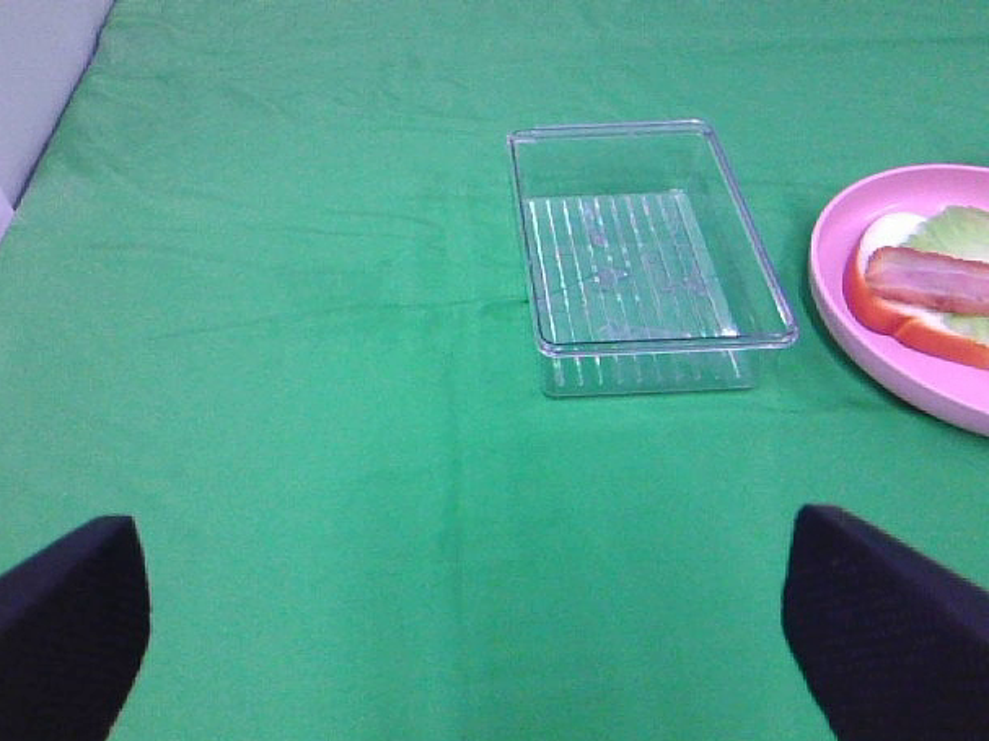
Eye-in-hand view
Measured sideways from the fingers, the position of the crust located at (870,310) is 23.7 cm right.
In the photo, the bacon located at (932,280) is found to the right of the gripper.
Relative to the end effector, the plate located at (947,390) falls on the right.
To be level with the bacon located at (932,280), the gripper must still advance 32.6 cm.
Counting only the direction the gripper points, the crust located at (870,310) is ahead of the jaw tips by 33.7 cm.
